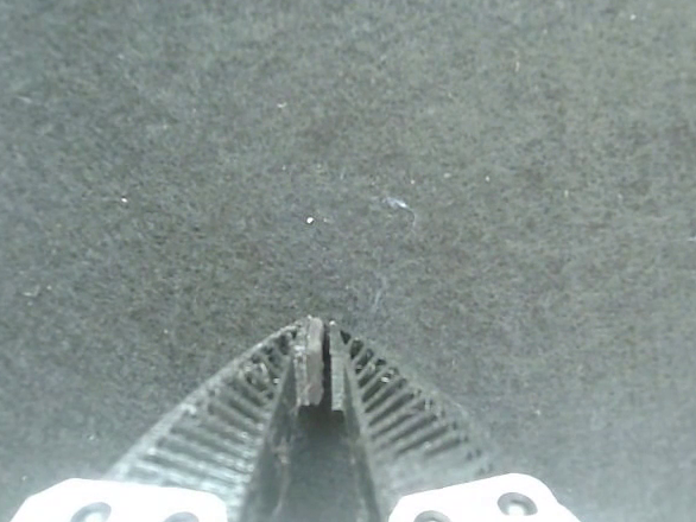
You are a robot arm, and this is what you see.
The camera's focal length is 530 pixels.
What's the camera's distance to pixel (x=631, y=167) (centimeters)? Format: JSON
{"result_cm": 12.2}
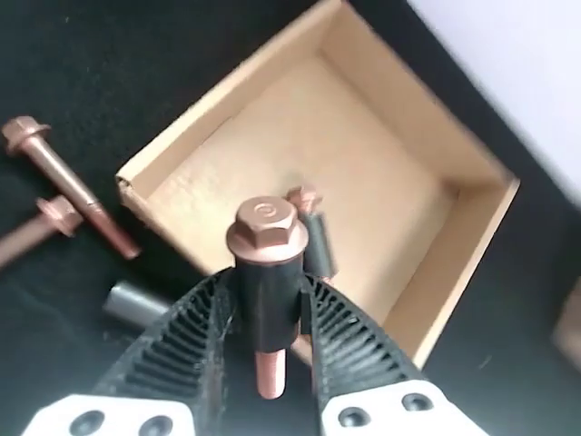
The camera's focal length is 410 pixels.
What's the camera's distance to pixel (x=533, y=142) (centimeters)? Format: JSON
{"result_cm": 32.6}
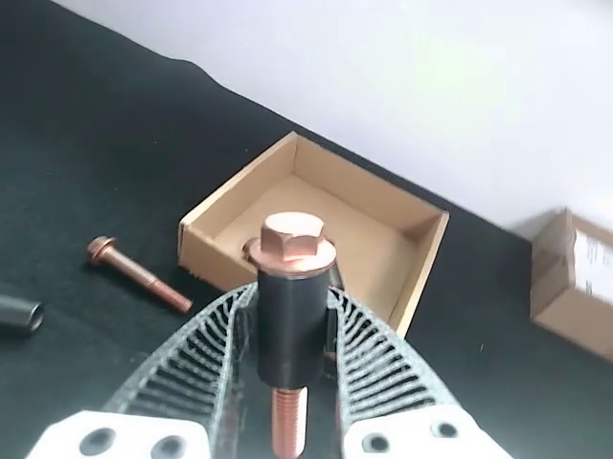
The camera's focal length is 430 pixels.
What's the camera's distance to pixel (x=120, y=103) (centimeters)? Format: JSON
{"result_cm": 41.4}
